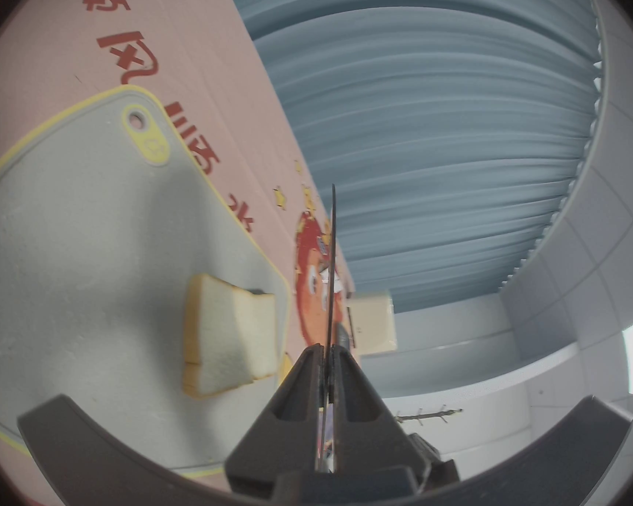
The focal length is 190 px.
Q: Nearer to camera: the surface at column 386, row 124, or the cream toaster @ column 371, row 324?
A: The cream toaster @ column 371, row 324.
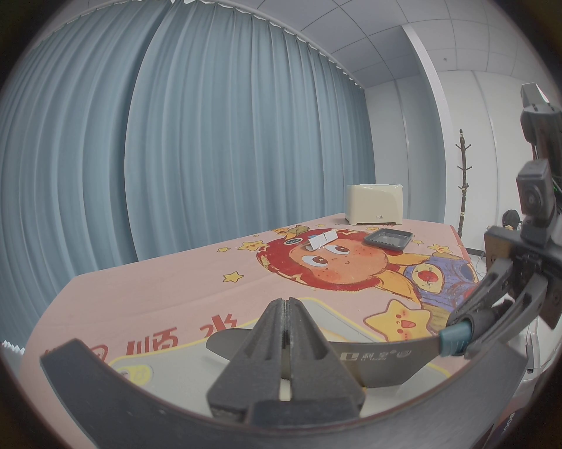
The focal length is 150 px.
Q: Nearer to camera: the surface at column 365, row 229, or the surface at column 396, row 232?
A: The surface at column 396, row 232.
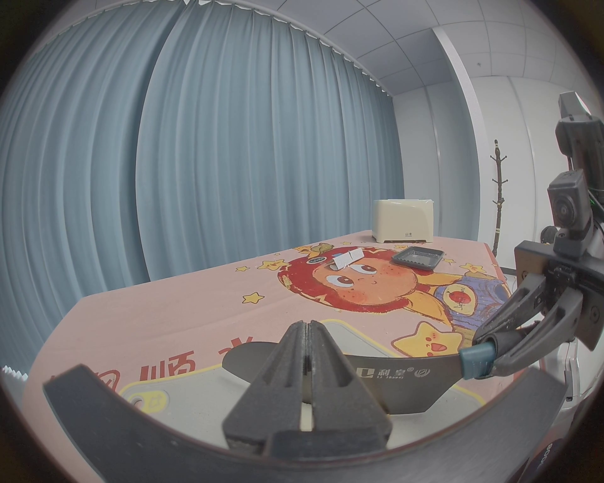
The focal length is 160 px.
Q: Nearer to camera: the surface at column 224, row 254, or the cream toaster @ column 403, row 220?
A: The cream toaster @ column 403, row 220.
